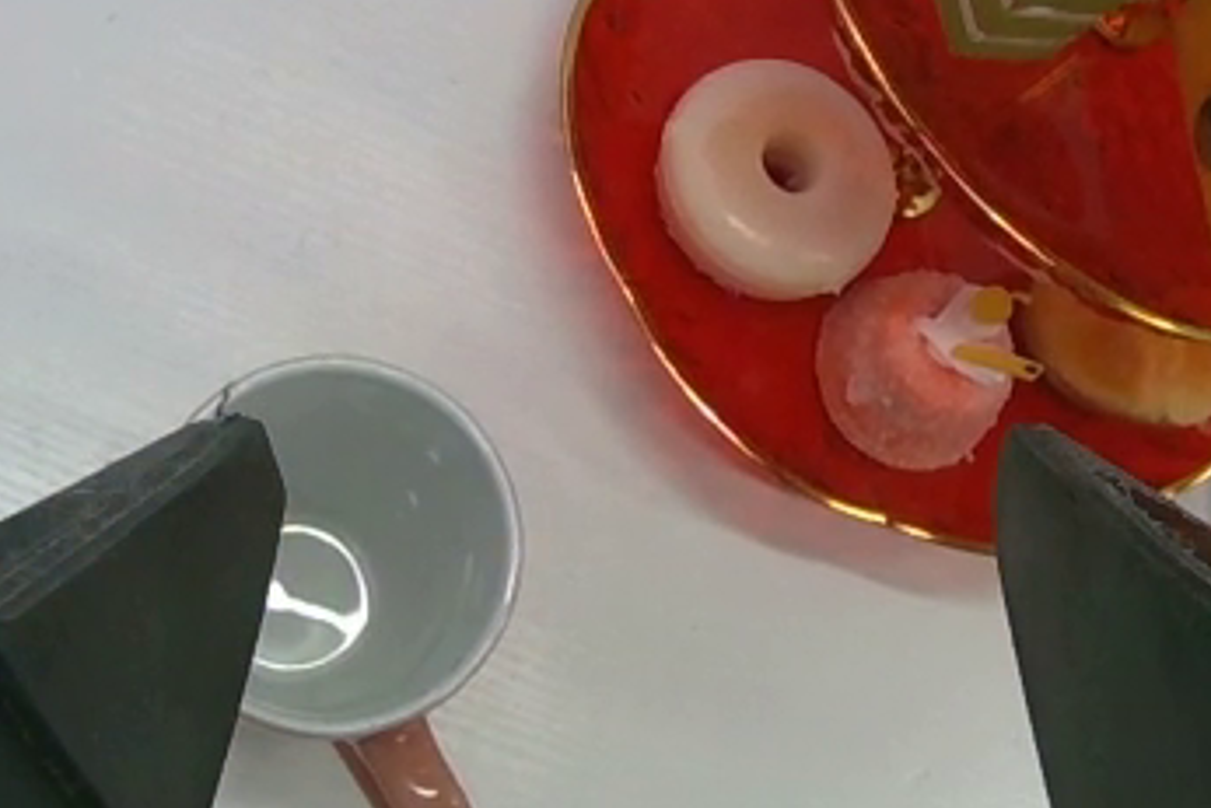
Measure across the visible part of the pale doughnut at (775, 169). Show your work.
Actual size ≈ 6.8 cm
Edge pixels: (686, 93), (862, 269)
Size in the image = √((862 - 686)² + (269 - 93)²) = 249 px
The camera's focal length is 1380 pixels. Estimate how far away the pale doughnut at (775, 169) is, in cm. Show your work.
Distance = focal length × actual size / size in the image = 1380 × 6.8 / 249 = 37.7 cm
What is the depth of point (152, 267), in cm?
33.9
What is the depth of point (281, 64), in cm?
36.9
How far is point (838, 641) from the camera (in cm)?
36.9
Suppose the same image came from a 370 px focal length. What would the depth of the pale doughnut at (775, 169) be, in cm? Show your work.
Distance = focal length × actual size / size in the image = 370 × 6.8 / 249 = 10.1 cm
